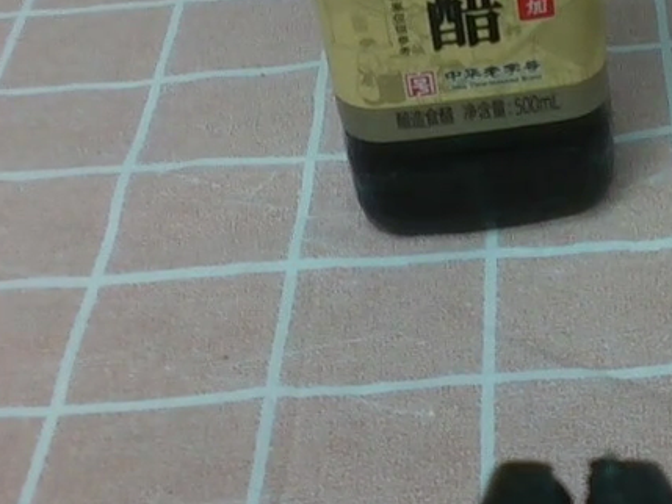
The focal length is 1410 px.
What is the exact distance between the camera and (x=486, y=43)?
30.9 cm

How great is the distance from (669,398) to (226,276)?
0.374 feet

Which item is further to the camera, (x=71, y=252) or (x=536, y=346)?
(x=71, y=252)

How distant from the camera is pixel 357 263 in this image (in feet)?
1.136

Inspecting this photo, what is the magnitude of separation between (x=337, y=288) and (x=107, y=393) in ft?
0.187

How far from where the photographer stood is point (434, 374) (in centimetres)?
31.6

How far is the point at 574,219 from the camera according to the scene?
1.130ft

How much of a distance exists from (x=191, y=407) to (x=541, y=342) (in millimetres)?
79

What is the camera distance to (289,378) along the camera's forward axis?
324 mm

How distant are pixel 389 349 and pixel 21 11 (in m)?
0.195

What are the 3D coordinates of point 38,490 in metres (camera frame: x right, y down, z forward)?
(-0.062, 0.050, 0.314)

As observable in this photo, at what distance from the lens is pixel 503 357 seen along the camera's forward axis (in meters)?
0.316

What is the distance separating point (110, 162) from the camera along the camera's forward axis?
0.393 metres

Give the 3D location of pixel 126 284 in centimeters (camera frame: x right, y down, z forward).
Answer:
(-5.0, 0.8, 35.6)

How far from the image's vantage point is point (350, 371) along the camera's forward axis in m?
0.322

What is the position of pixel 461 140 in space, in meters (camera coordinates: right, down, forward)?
(0.029, -0.026, 0.328)

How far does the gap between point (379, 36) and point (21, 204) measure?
0.123 meters

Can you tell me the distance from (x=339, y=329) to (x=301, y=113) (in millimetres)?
84

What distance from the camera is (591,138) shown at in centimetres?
33.1
